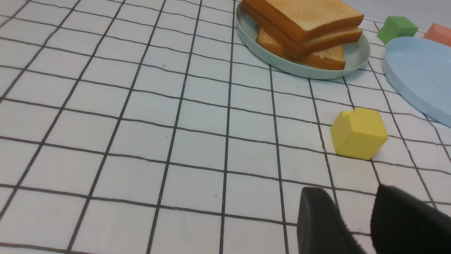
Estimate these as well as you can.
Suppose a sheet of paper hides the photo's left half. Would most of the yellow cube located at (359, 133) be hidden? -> No
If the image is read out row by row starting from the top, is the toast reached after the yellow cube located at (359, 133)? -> No
